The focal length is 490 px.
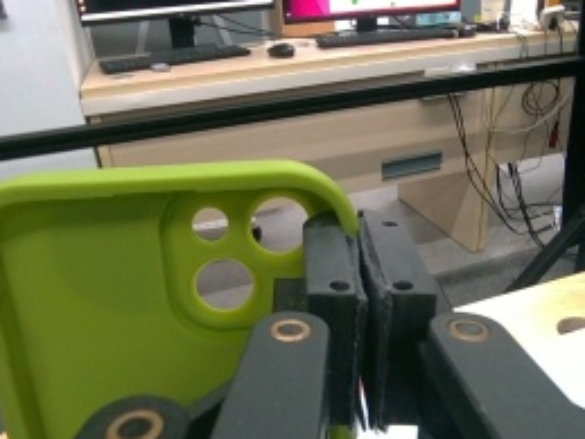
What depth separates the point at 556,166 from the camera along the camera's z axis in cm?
181.3

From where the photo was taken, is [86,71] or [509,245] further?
[509,245]

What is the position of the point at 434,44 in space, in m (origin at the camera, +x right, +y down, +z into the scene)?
(0.437, -0.537, 1.499)

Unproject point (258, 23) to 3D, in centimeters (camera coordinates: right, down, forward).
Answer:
(-12.4, -71.6, 180.0)

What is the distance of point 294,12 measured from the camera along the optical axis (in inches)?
65.60

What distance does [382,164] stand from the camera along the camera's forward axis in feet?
5.129

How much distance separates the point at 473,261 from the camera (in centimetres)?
177.1

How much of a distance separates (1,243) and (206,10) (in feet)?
5.362

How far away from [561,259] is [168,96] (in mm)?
1342

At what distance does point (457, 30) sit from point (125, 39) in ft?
3.980

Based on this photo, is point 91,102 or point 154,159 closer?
point 91,102

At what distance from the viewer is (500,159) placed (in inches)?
65.83

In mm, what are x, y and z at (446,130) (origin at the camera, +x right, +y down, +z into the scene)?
(493, -286, 1567)

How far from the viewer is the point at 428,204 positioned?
2.057 metres

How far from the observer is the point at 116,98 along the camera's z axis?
1.196m

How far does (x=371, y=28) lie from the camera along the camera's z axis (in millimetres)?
1776

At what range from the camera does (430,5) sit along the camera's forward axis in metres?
1.704

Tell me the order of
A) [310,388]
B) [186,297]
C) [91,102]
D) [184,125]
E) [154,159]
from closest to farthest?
[310,388] → [186,297] → [184,125] → [91,102] → [154,159]

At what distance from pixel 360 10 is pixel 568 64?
73.5 cm

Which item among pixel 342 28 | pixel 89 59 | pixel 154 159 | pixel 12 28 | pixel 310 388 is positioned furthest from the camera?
pixel 342 28

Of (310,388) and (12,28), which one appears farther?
(12,28)

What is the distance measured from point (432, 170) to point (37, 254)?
5.304 ft

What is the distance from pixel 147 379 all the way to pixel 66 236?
0.044m
